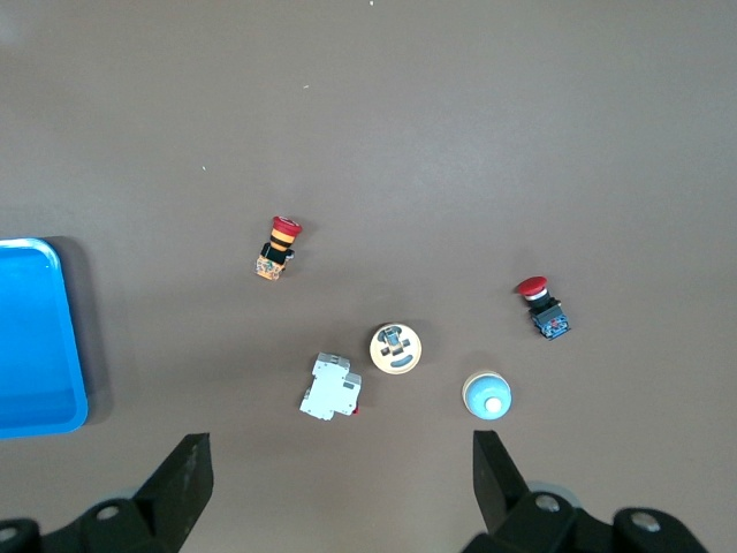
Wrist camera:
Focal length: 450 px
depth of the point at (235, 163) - 572mm
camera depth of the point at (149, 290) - 596mm
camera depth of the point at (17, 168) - 573mm
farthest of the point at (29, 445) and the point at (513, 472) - the point at (29, 445)
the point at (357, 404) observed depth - 621mm
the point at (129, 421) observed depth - 623mm
